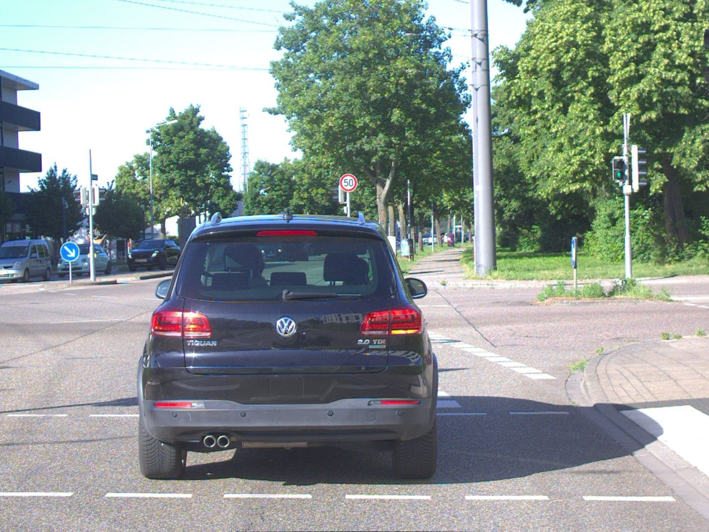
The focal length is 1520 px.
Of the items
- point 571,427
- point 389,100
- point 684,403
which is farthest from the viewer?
point 389,100

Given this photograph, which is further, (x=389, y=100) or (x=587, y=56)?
(x=389, y=100)

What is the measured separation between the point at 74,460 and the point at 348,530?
3.00 m

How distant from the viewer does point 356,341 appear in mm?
8547

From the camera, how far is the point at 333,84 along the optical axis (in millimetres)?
59497

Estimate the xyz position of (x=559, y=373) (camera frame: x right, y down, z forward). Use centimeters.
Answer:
(223, 116, 1658)

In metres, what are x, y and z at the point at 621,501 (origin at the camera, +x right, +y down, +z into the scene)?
(1.58, 1.38, 8.99)

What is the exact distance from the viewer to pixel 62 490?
30.3 feet

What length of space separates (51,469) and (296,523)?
8.38 feet

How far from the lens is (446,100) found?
58365 mm

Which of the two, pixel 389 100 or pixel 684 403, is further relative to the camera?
pixel 389 100

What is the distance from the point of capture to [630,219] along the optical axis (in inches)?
2121

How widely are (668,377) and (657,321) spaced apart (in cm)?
1027

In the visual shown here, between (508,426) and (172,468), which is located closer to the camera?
(172,468)

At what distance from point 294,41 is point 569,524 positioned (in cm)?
5233

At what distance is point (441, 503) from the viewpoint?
348 inches

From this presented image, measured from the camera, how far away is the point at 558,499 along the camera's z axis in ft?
29.2

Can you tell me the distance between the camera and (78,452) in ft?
36.0

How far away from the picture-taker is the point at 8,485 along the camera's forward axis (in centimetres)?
928

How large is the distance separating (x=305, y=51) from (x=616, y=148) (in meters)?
22.7

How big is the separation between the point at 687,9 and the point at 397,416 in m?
33.8

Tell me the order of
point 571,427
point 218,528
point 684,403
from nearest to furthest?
point 218,528 → point 571,427 → point 684,403

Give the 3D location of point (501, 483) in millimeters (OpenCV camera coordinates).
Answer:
(919, 1346, 9494)
